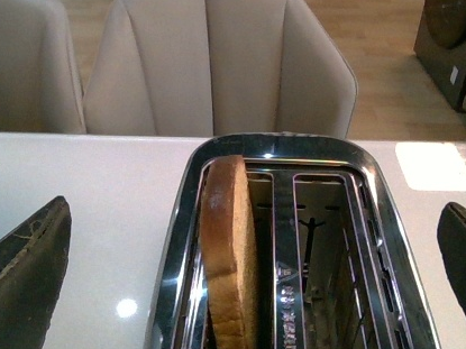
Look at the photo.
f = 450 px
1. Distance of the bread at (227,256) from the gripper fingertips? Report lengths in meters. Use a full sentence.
Measured from the fingertips, the bread at (227,256) is 0.144 meters away.
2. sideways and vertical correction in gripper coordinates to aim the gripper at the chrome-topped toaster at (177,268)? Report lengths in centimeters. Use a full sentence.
To line the gripper up with the chrome-topped toaster at (177,268) in its own frame, it should move 3.1 centimeters to the left and 14.4 centimeters down.
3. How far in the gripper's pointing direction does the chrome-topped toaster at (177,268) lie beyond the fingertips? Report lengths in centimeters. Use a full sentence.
Along the tool axis, the chrome-topped toaster at (177,268) sits beyond the tool tip by 10.9 centimeters.
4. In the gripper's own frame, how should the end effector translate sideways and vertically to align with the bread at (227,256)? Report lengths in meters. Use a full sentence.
The alignment correction needed for the bread at (227,256) in the tool frame is 0.003 meters to the left and 0.112 meters down.
